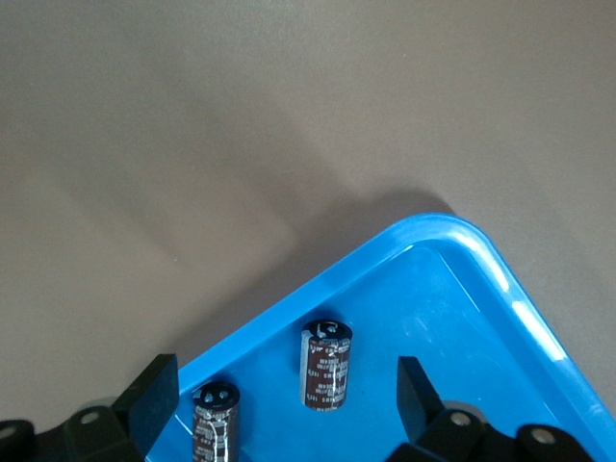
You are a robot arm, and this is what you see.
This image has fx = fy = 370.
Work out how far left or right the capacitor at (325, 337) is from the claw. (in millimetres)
Right: 19 mm
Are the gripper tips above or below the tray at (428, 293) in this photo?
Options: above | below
below
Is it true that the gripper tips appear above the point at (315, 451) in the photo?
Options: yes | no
yes
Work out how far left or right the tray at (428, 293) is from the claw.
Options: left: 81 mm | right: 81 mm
right: 81 mm
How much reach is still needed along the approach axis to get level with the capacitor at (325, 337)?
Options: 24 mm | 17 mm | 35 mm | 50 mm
50 mm
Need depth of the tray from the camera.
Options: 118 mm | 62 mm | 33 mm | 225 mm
225 mm
